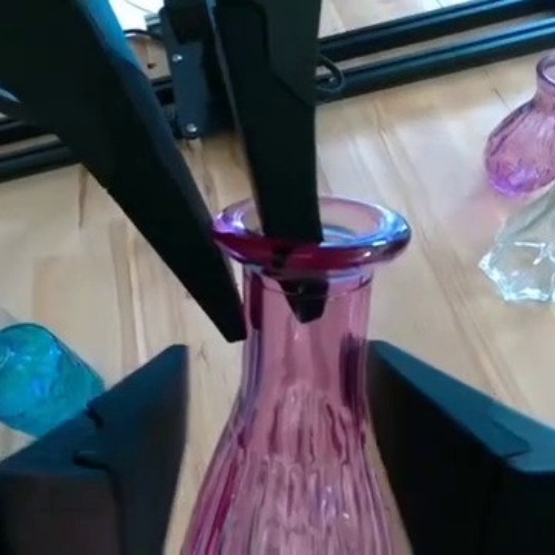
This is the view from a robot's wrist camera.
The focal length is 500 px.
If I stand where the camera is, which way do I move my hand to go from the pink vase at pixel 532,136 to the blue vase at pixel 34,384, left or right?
left
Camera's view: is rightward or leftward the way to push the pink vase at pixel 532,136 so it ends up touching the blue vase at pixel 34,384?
leftward
